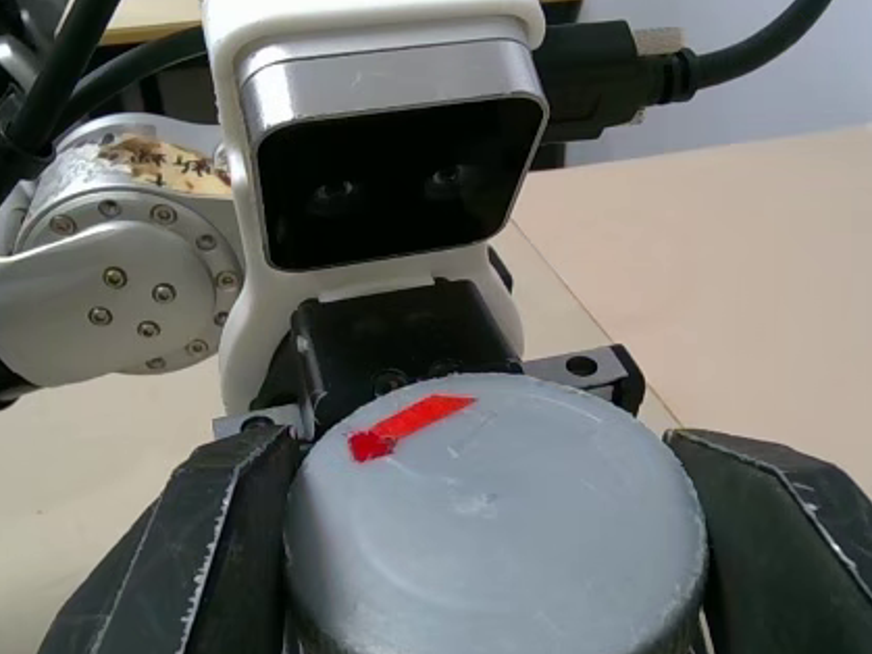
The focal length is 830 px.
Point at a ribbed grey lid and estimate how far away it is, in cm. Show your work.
Pixel: (488, 552)
Opposite edges: (290, 561), (704, 561)
Span in the image = 704 − 290 = 414 px
Real span ≈ 4.3 cm
Depth = focal length × real span ÷ span in the image = 830 × 4.3 ÷ 414 = 8.6 cm
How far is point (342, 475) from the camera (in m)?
0.094
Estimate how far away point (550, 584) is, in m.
0.081
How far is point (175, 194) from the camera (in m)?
0.183
